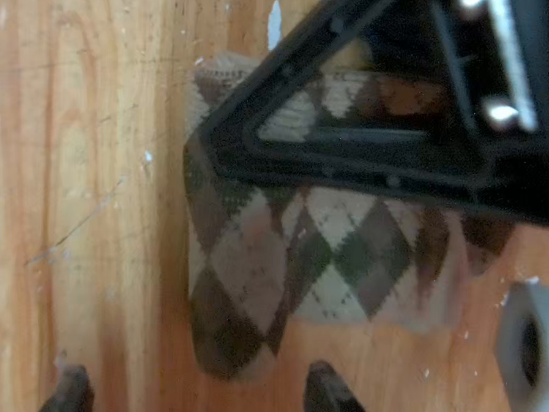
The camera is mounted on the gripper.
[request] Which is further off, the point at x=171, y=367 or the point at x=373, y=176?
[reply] The point at x=171, y=367
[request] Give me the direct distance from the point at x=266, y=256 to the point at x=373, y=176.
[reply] 3.8 cm
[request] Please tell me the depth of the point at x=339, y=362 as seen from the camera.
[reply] 18.8 cm
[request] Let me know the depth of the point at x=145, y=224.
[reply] 12.5 cm
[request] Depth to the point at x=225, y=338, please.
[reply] 12.0 cm
